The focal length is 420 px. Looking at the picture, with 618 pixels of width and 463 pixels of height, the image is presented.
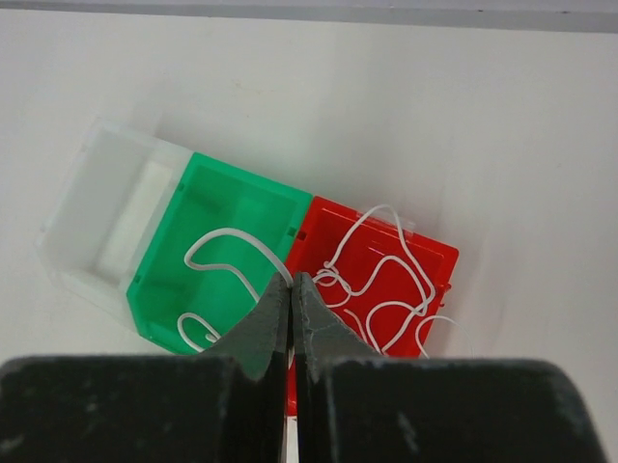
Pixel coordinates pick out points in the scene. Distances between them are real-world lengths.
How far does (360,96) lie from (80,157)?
290 mm

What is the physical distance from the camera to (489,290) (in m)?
0.371

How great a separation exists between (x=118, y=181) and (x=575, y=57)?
1.574ft

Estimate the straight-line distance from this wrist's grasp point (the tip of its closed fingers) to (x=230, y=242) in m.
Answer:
0.291

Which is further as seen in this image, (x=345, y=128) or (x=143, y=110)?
(x=143, y=110)

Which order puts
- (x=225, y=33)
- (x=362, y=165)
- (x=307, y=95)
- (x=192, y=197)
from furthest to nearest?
(x=225, y=33)
(x=307, y=95)
(x=362, y=165)
(x=192, y=197)

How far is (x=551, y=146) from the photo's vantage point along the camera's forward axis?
1.270ft

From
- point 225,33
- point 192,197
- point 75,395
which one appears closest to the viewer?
point 75,395

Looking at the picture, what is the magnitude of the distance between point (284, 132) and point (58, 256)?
0.873 ft

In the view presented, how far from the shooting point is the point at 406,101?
16.79 inches

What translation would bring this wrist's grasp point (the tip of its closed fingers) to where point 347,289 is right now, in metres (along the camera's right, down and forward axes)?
(0.041, 0.036, 0.235)

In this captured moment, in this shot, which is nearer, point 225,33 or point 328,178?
point 328,178

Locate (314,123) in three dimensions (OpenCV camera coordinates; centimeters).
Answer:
(0.5, -11.4, 44.3)

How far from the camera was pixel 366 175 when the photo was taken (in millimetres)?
418

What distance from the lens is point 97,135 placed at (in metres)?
0.406

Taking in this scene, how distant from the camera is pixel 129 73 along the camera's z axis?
1.683 feet

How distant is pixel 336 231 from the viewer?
1.146 ft

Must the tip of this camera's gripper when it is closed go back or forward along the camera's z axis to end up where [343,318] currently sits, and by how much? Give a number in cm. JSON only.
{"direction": "forward", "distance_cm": 23.7}

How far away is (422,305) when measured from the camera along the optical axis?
29.0cm

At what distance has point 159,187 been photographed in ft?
1.525

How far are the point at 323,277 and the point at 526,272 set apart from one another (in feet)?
0.582

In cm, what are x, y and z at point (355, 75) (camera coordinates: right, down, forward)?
(4.9, -16.6, 44.5)

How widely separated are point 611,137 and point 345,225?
256 mm

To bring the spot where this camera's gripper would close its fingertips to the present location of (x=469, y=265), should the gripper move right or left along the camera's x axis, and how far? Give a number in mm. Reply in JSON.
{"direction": "right", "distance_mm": 151}

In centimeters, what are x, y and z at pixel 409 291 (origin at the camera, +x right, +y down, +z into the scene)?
(9.0, 5.4, 37.7)

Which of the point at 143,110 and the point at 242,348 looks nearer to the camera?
the point at 242,348
